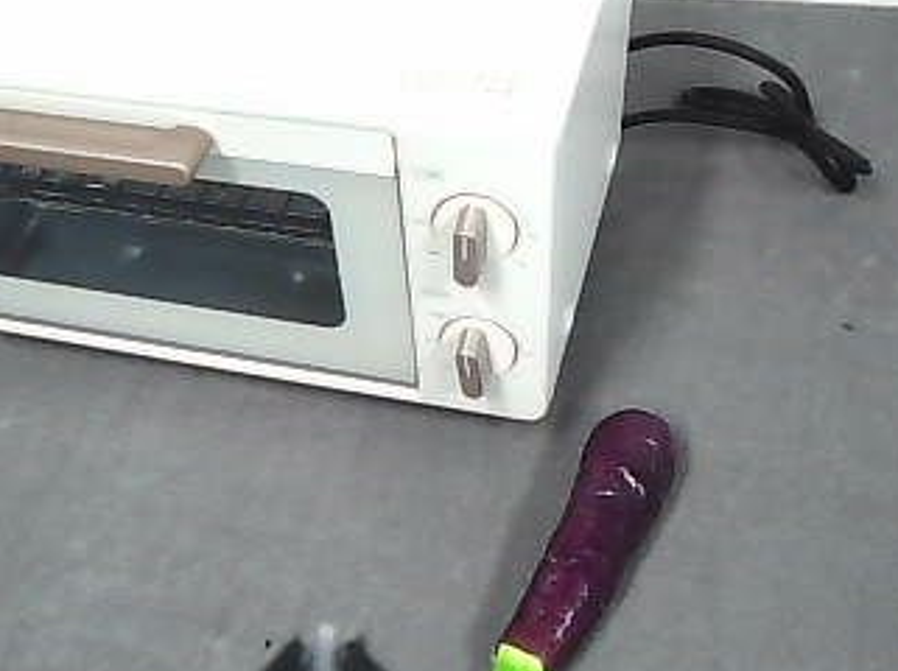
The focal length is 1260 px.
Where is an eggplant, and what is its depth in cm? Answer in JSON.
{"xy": [619, 490], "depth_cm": 57.2}
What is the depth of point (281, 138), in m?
0.517
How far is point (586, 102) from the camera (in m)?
0.543
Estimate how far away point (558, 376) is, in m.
0.620
